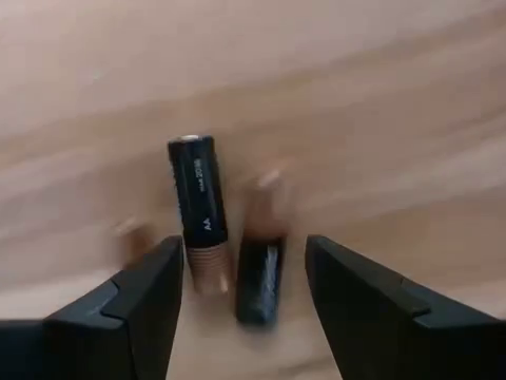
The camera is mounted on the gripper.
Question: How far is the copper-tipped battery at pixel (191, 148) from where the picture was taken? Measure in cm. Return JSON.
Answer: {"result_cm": 10.3}

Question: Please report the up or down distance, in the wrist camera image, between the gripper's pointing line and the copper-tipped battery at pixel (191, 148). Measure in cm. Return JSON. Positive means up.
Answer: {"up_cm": 3.1}

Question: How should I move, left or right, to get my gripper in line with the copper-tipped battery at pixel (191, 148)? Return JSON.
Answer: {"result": "left"}

